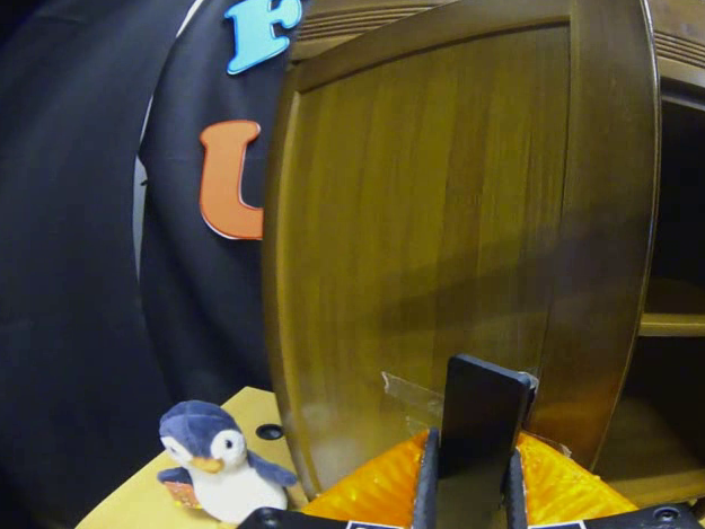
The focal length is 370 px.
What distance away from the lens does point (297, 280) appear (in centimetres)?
27.4

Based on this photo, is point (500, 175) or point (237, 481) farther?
point (237, 481)

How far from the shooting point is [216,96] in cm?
72.1

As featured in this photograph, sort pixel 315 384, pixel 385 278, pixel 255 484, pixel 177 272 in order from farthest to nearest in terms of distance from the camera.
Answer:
pixel 177 272, pixel 255 484, pixel 315 384, pixel 385 278

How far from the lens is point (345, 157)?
0.218 m

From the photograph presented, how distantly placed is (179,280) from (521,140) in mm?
823

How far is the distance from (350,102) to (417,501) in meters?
0.235

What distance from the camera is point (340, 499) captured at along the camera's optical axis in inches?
3.50

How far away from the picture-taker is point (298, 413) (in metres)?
0.310

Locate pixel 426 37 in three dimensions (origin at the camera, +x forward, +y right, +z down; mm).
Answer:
(161, 28, -141)

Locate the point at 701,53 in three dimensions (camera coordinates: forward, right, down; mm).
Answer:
(128, 236, -195)

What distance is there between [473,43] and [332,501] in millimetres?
219

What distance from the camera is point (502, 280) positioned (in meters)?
0.140

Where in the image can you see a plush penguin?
(218, 465)

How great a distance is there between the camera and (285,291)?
289 mm

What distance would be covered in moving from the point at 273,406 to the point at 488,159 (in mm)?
734

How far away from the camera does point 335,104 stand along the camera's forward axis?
0.739 feet

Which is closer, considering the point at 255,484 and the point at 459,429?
the point at 459,429

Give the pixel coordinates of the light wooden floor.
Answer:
(131, 528)
